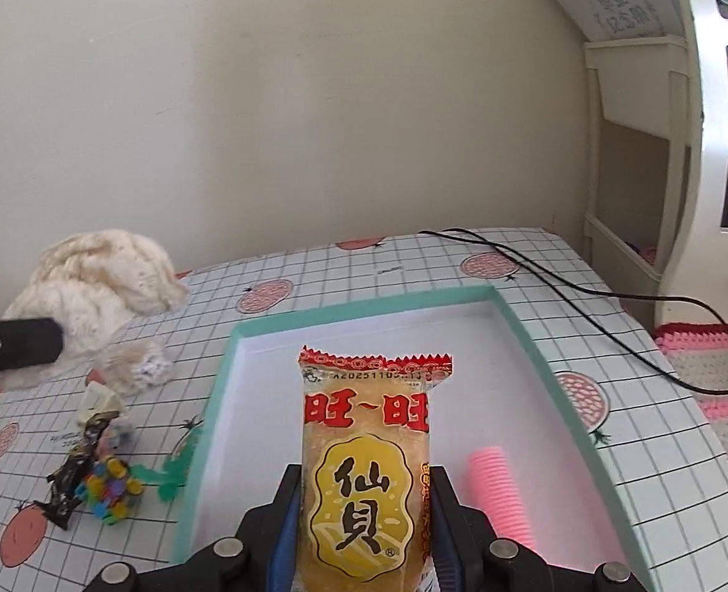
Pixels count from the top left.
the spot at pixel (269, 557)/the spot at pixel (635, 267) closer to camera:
The spot at pixel (269, 557)
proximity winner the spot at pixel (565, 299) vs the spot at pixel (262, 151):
The spot at pixel (565, 299)
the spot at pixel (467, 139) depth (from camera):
20.0 inches
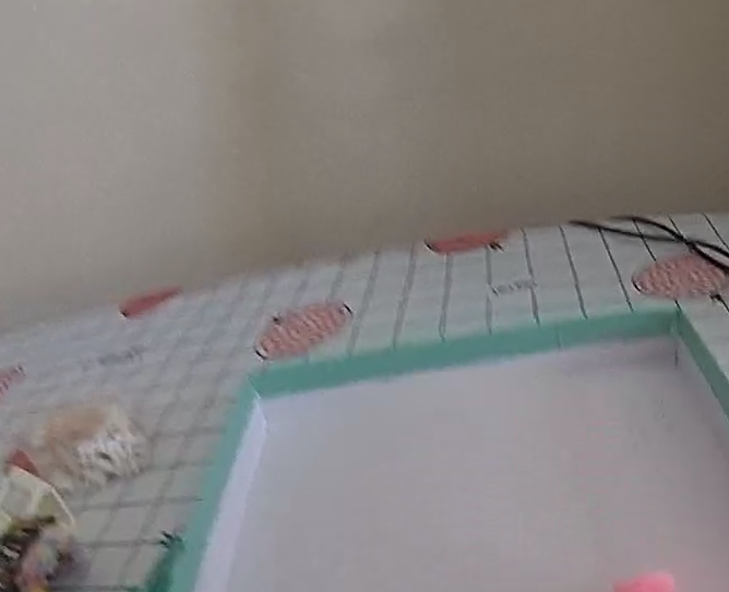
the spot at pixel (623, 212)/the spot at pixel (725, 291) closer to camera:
The spot at pixel (725, 291)
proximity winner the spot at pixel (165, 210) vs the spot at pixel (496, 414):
The spot at pixel (496, 414)
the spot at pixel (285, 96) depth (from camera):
22.8 inches
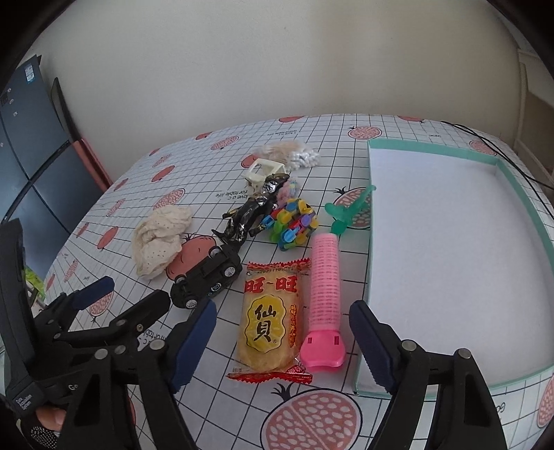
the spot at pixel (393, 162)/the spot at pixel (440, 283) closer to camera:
The spot at pixel (440, 283)
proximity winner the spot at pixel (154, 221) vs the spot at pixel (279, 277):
The spot at pixel (279, 277)
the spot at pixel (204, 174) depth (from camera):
14.7 inches
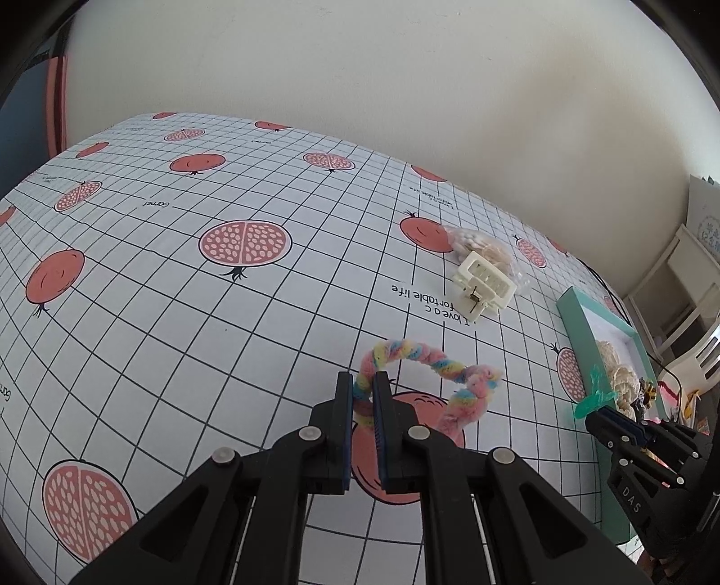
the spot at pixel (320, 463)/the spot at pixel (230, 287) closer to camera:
The spot at pixel (320, 463)
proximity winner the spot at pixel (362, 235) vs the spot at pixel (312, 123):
The spot at pixel (362, 235)
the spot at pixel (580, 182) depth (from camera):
15.0 inches
